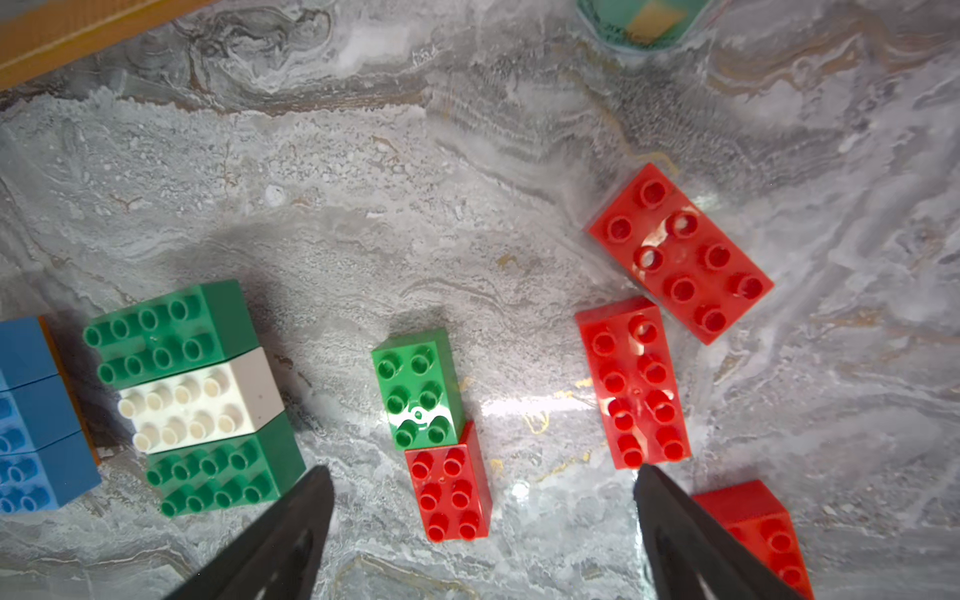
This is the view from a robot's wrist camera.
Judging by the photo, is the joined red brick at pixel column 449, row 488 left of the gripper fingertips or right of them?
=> Left
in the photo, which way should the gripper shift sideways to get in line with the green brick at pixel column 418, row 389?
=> Left
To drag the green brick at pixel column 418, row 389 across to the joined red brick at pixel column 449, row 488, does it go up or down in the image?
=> Down
